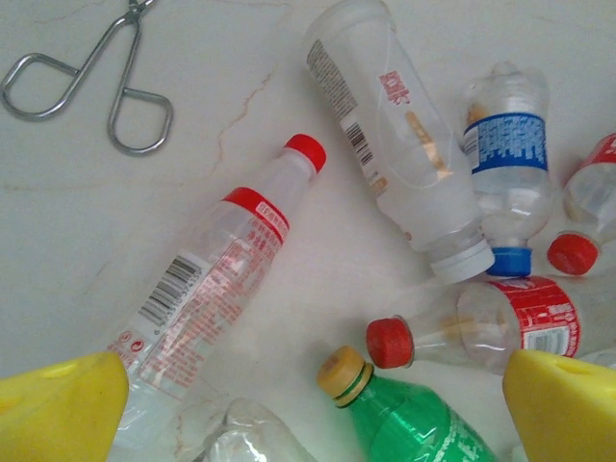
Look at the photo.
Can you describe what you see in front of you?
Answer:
Several empty plastic bottles lie scattered on a pale, marble-like surface, most of them clear and one of them green. A pair of metal tongs with looped ends rests at the top left. Two yellow gripper fingers show at the bottom corners.
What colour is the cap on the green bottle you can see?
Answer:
Orange-yellow
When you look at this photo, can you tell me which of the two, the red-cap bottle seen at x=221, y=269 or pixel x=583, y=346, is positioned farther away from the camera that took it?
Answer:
Pixel x=583, y=346, by depth.
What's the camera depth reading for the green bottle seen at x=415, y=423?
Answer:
I'd say 206 millimetres.
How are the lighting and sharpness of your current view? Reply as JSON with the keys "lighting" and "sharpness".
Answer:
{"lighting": "soft and fairly even, slightly dim", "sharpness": "a little soft, but objects are clear"}
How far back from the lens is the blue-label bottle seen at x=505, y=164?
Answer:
Close to 260 millimetres.
